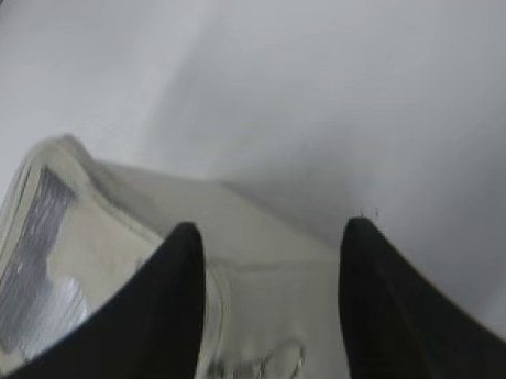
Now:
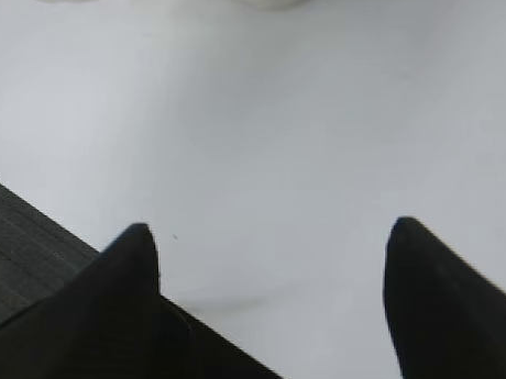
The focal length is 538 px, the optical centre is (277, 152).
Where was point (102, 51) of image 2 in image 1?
out of view
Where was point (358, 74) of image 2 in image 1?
out of view
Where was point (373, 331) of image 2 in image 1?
out of view
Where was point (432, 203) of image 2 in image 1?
out of view
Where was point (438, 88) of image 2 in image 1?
out of view
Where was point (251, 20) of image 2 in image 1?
out of view
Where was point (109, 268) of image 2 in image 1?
on the gripper
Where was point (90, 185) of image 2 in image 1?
out of view
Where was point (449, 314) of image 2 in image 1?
on the gripper
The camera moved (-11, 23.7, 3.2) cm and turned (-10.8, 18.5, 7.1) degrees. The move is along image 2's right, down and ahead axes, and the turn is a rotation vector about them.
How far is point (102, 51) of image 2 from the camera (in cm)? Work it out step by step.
Match in image 1: out of view, so can't triangulate
Depth ≈ 32.0 cm
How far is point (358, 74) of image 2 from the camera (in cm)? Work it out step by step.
Match in image 1: out of view, so can't triangulate
Depth ≈ 26.9 cm
